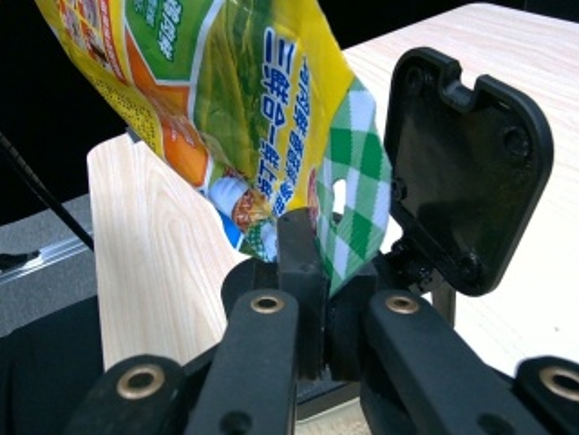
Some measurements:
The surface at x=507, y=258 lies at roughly 121 millimetres from the camera.
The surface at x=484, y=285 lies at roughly 132 millimetres from the camera.
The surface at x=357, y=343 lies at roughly 83 millimetres from the camera.
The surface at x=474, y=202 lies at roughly 129 millimetres from the camera.
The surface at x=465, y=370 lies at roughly 58 millimetres from the camera.
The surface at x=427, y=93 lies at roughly 138 millimetres from the camera.
